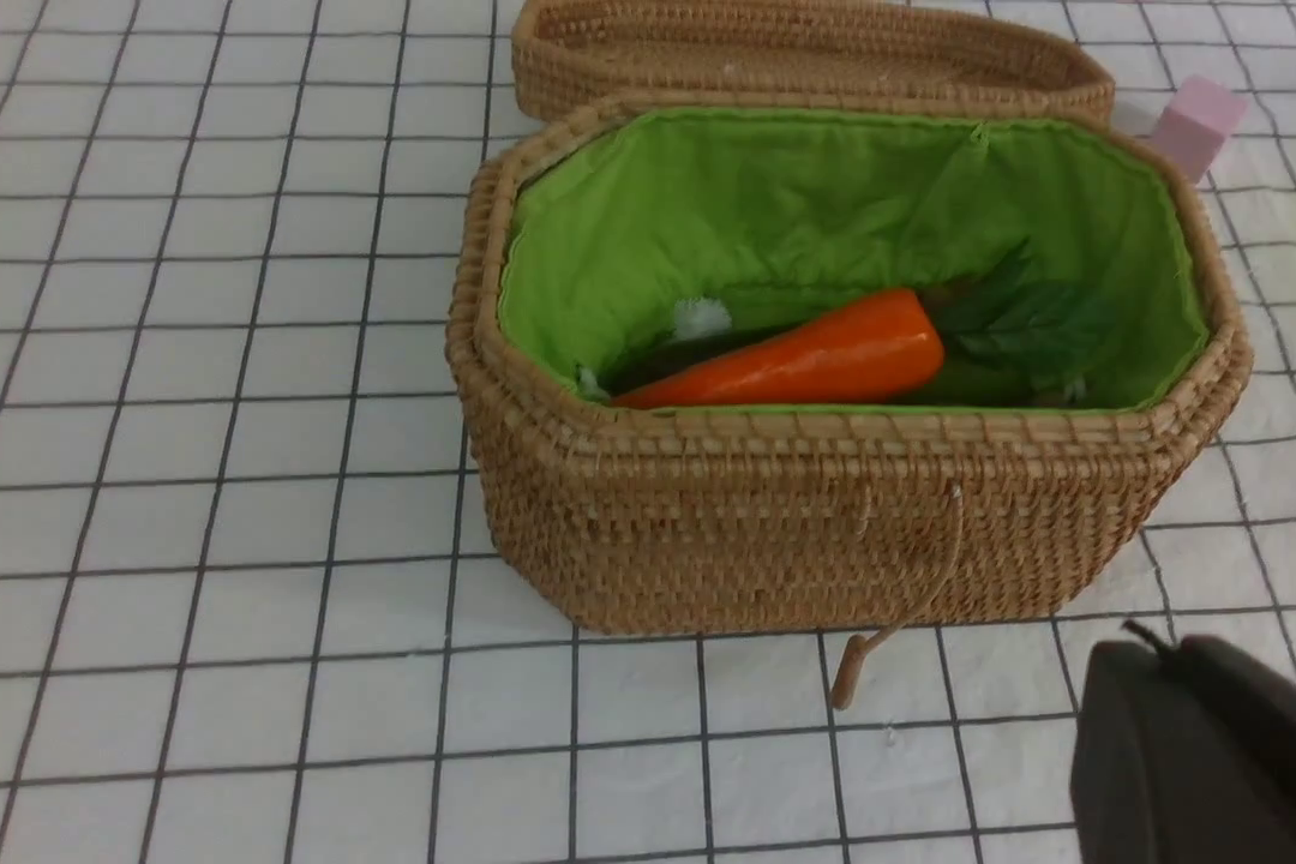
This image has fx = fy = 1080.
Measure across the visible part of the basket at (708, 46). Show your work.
Actual span ≈ 27.4 cm
Edge pixels: (514, 59), (1093, 61)
Apparent span = √((1093 - 514)² + (61 - 59)²) = 579 px
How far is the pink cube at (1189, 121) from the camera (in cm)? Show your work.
Actual span ≈ 3.5 cm
Edge pixels: (1166, 106), (1223, 144)
Apparent span = √((1223 - 1166)² + (144 - 106)²) = 69 px
Distance from the camera = focal length · actual span / apparent span = 1080 · 3.5 / 69 = 54.8 cm
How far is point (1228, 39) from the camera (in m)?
0.653
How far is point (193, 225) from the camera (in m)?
0.524
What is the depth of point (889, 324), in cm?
40.9
